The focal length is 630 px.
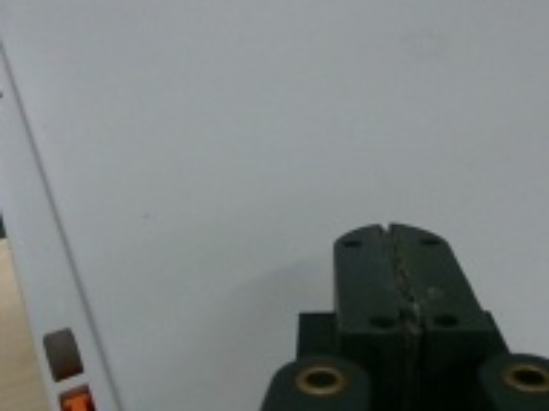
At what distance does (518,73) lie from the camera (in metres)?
0.171

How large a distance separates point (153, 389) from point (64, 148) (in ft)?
0.251

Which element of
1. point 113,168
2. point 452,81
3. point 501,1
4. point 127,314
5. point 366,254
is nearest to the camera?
point 366,254

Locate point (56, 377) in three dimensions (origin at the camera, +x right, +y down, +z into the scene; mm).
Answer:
(-34, 27, 101)

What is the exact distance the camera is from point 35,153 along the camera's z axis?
144 mm

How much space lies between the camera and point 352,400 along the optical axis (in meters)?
0.064

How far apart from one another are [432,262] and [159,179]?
6.4cm

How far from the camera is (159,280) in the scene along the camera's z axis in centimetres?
10.3

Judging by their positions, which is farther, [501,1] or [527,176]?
[501,1]

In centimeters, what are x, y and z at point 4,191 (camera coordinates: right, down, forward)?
(-5.4, -0.3, 13.3)

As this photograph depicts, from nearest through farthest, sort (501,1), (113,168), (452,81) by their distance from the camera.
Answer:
(113,168) < (452,81) < (501,1)

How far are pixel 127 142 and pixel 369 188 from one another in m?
0.058

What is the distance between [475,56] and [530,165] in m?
0.054

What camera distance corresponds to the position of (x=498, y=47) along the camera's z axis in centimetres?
18.1

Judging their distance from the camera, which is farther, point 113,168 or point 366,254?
point 113,168

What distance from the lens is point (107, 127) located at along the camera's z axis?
0.151 meters

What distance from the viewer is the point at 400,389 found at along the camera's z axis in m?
0.074

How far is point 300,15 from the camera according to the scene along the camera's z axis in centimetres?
19.3

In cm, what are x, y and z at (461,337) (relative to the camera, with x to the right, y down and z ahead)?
(2.2, 1.6, 7.2)

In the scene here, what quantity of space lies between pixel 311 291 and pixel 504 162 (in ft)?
0.211

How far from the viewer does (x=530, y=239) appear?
0.111 metres

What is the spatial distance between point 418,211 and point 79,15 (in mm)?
123

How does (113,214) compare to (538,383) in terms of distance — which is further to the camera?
(113,214)
